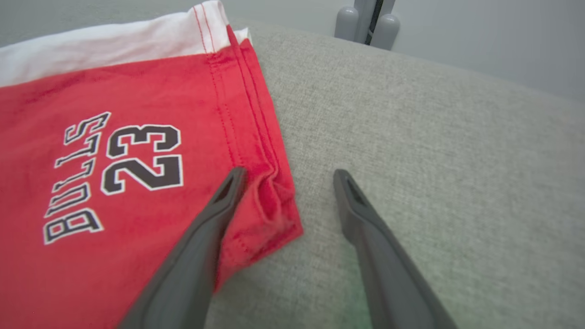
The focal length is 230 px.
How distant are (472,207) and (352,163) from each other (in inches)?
2.67

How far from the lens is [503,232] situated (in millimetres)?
111

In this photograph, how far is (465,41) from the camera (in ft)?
1.159

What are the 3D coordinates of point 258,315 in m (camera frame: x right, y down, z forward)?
(-0.013, 0.062, 0.088)

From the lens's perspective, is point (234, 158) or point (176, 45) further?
point (176, 45)

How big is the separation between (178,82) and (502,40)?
459 millimetres

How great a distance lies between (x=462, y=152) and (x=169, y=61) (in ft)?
0.665

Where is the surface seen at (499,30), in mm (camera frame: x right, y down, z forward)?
(314, -195, 322)

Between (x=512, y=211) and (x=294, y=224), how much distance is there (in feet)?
0.395

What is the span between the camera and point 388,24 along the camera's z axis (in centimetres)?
37.8

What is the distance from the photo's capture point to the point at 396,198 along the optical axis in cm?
11.8

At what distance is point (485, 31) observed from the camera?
33.0cm

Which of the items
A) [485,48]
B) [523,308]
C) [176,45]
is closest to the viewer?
[523,308]

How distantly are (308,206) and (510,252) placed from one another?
103mm

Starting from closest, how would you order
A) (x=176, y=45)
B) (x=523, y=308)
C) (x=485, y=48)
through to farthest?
(x=523, y=308) → (x=176, y=45) → (x=485, y=48)

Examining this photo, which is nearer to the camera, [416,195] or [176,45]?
[416,195]

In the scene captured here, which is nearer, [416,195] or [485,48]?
[416,195]

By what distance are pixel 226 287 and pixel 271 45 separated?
173mm

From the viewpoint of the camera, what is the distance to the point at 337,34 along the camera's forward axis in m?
0.426

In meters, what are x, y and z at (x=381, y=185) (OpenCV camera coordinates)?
(0.049, 0.013, 0.122)

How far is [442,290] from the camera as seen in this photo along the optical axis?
0.096m

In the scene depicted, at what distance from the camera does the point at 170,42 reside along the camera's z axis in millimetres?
154

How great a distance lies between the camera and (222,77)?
14.9 cm
